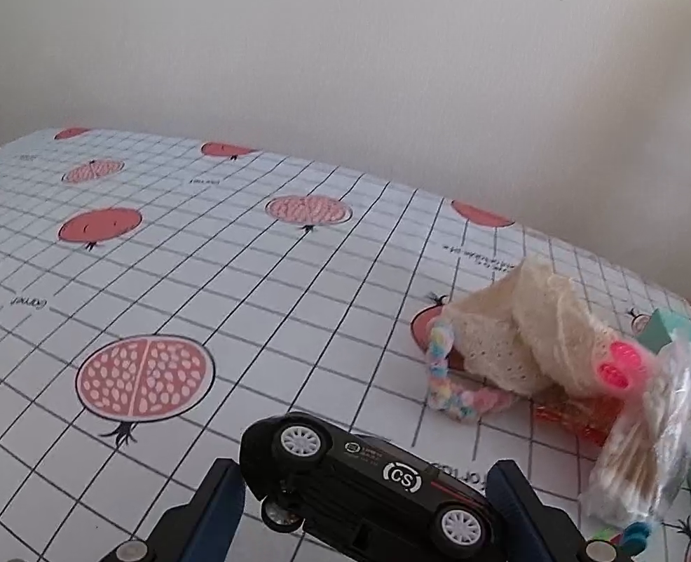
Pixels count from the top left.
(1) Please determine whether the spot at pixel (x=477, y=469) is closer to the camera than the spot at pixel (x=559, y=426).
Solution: Yep.
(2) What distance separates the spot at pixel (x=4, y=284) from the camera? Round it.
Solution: 23 centimeters.
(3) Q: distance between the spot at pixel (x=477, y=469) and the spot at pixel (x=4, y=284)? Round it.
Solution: 31 centimeters.
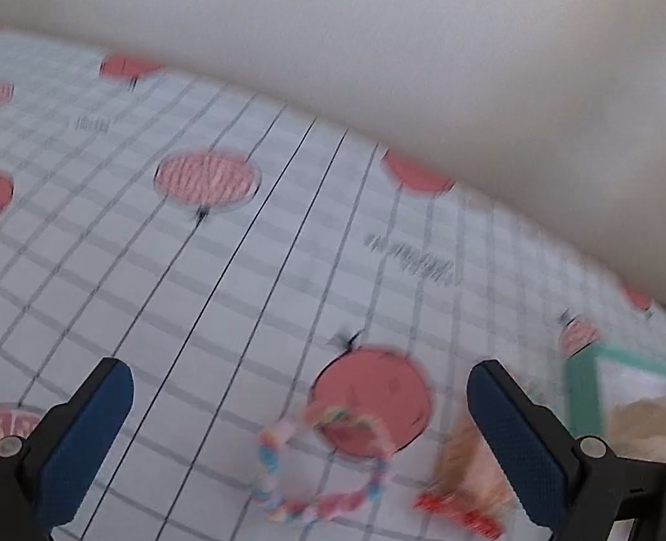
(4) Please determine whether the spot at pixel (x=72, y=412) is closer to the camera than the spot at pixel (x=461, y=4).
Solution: Yep.
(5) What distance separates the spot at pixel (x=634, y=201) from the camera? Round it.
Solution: 35 centimeters.
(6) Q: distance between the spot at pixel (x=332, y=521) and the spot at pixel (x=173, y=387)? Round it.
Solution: 10 centimeters.
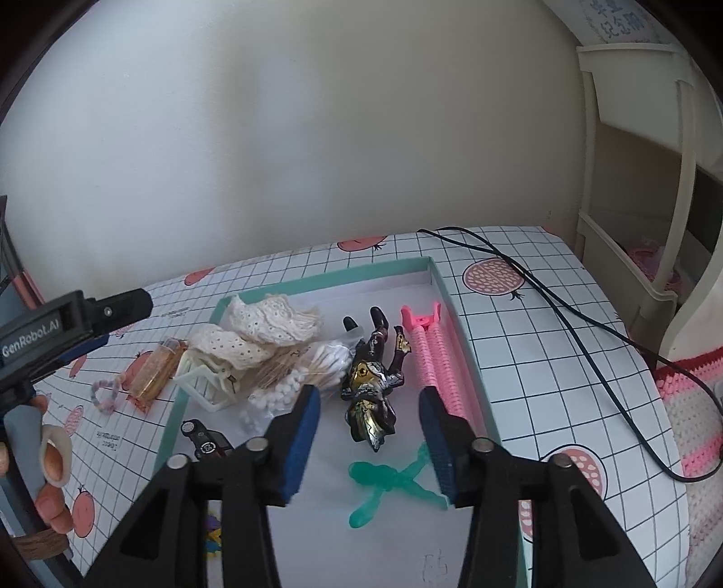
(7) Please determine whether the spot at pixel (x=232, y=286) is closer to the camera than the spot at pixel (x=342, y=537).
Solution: Nope.
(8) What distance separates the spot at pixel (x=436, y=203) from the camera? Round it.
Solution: 38 centimeters.
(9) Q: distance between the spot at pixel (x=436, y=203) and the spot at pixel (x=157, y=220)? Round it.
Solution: 53 centimeters.
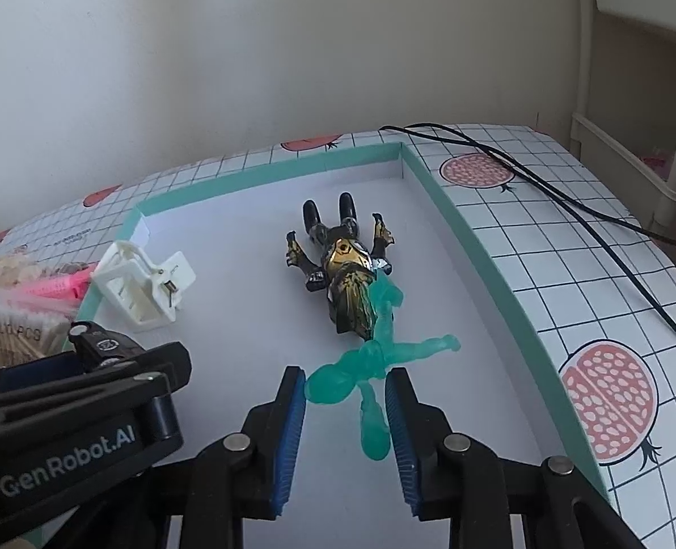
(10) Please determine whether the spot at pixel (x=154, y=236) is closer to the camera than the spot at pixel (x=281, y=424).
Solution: Nope.
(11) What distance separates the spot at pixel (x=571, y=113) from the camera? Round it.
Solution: 37 centimeters.
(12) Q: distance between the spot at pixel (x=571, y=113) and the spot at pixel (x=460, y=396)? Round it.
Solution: 45 centimeters.
